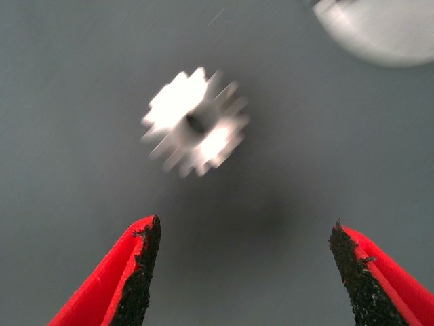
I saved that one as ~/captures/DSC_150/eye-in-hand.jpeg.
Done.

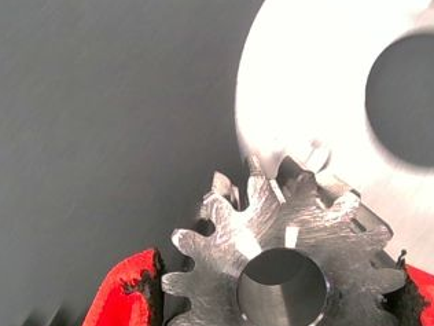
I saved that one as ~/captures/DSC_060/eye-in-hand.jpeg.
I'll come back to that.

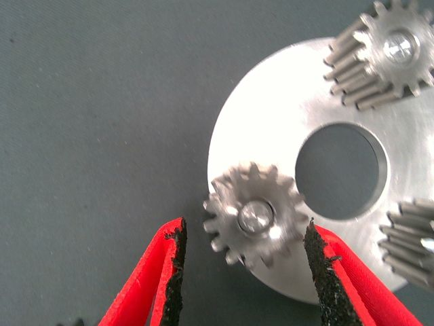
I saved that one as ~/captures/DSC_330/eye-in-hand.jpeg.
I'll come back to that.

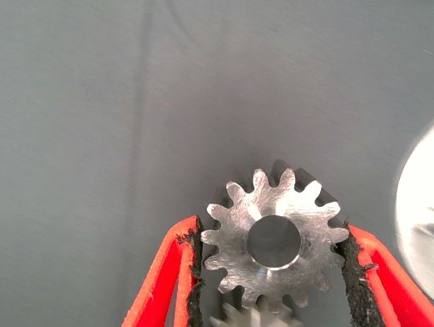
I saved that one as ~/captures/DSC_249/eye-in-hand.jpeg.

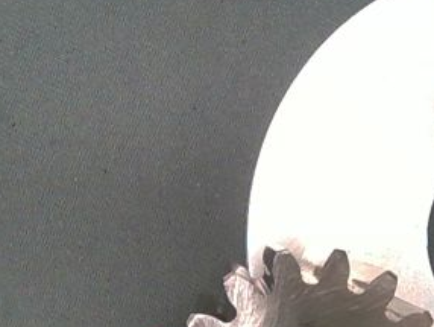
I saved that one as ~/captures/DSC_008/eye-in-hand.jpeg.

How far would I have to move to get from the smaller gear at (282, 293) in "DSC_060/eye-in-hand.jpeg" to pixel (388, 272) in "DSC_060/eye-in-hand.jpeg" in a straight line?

2.0cm.

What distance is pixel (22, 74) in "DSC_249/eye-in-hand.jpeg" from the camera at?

18.6cm.

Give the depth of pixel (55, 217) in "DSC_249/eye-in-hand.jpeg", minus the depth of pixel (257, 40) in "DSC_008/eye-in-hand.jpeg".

4.1cm.

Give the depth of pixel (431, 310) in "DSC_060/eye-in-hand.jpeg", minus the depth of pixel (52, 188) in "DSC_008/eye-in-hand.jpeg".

-6.6cm.

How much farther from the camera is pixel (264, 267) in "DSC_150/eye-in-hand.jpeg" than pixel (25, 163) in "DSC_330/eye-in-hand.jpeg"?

7.6cm.

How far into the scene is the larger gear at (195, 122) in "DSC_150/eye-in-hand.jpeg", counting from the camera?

16.7cm.

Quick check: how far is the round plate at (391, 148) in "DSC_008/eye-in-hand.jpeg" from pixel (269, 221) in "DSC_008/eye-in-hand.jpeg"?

3.5cm.

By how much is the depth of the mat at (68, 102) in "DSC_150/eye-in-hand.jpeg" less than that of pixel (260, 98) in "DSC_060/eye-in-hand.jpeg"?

3.1cm.

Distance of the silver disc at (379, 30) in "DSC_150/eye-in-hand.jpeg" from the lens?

15.9cm.

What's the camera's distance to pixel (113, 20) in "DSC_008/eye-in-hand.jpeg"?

15.3cm.

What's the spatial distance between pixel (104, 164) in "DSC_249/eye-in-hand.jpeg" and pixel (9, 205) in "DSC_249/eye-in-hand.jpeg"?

5.9cm.

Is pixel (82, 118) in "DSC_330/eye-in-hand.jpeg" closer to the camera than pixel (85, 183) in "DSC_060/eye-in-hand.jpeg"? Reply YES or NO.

YES.

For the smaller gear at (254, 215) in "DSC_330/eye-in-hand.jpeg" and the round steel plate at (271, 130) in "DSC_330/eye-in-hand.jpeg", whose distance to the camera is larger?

The round steel plate.

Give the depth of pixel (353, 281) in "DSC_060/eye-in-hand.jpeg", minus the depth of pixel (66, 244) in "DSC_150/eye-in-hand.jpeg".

-9.4cm.

